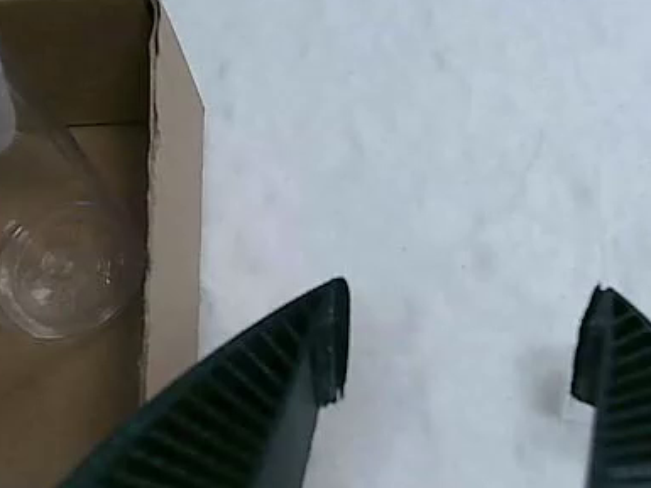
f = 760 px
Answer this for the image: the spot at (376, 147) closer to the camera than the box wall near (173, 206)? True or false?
False.
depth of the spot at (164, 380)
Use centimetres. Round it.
17
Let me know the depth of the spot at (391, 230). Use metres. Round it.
0.21
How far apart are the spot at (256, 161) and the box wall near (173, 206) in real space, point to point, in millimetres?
46
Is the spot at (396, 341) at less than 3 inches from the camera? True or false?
False.
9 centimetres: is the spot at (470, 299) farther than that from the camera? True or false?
True.
